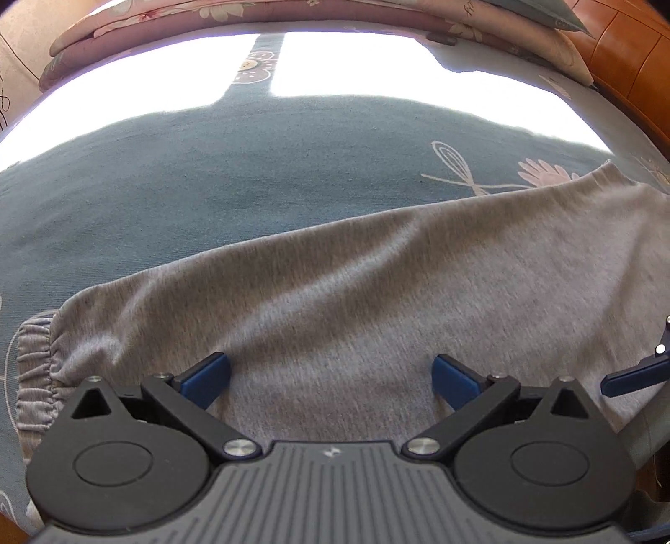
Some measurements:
Q1. What depth does the camera see the surface at x=357, y=209 at?
(A) 13 cm (B) 21 cm
A1. (B)

Q2. What depth does the camera see the surface at x=357, y=260 at?
(A) 27 cm (B) 18 cm
A2. (B)

Q3. What depth does the camera see the surface at x=361, y=289 at?
(A) 10 cm (B) 17 cm (C) 29 cm (D) 6 cm
A3. (B)

Q4. What depth does the camera see the surface at x=264, y=188 at?
(A) 38 cm (B) 68 cm (C) 12 cm (D) 21 cm
A4. (D)

